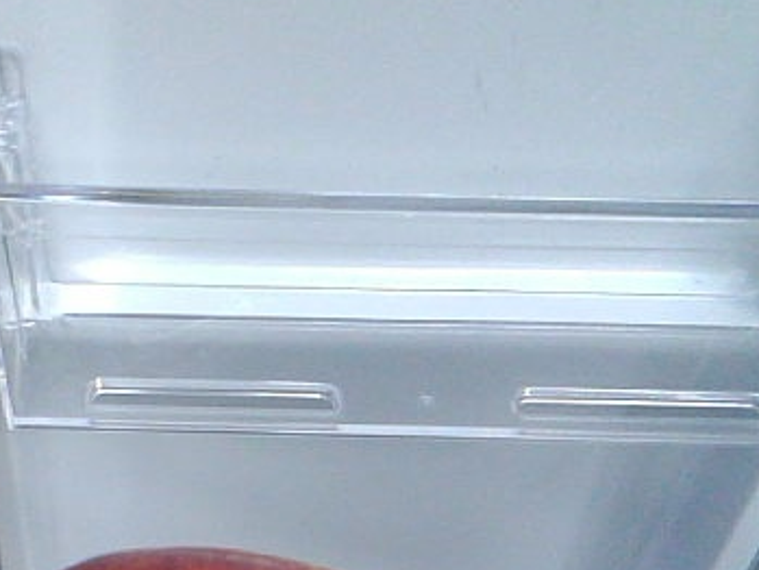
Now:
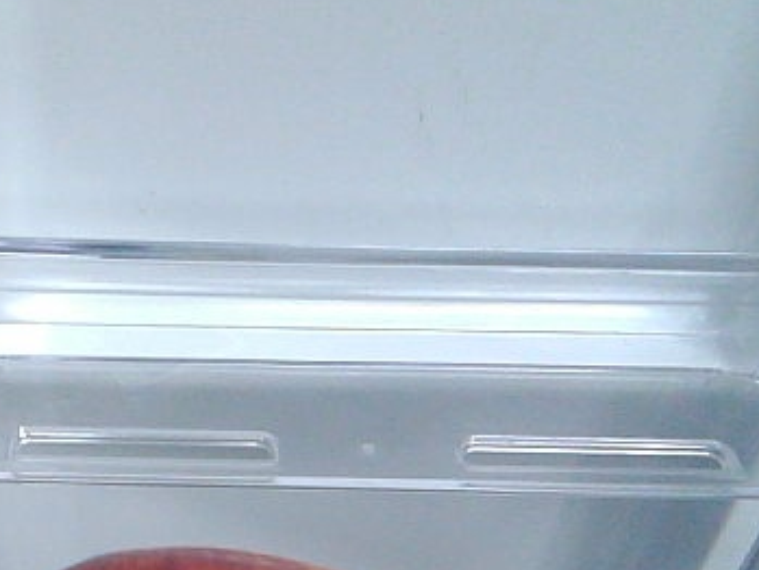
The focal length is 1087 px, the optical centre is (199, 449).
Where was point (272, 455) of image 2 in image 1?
[335, 406]
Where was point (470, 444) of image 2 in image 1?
[524, 396]
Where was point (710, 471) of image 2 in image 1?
[751, 420]
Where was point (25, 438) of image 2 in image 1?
[100, 389]
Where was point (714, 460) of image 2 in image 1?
[755, 410]
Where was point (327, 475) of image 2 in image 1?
[389, 423]
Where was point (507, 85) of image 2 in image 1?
[563, 53]
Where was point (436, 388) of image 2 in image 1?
[490, 343]
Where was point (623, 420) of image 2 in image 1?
[669, 374]
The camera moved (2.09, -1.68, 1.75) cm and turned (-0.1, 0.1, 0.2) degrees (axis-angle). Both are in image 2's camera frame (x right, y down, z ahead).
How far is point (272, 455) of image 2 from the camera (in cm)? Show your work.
Match in image 1: (335, 406)
Lens distortion: small
Without the rotation = (335, 406) rotated by (0.1, -0.1, -0.2) degrees = (333, 404)
Disparity in x = 333 - 272 = 61 px
Pixels from centre = 333 - 199 = 134 px
Depth = (focal length · move right - pixels from centre · move ahead) / disparity = (1087 · 2.09 - 134 · 1.75) / 61 = (2271.83 - 234.5) / 61 = 2037.33 / 61 = 33.4 cm
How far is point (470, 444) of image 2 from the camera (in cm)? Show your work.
Match in image 1: (524, 396)
Lens distortion: small
Without the rotation = (524, 396) rotated by (0.1, -0.1, -0.2) degrees = (522, 393)
Disparity in x = 522 - 470 = 52 px
Pixels from centre = 522 - 199 = 323 px
Depth = (focal length · move right - pixels from centre · move ahead) / disparity = (1087 · 2.09 - 323 · 1.75) / 52 = (2271.83 - 565.25) / 52 = 1706.58 / 52 = 32.8 cm
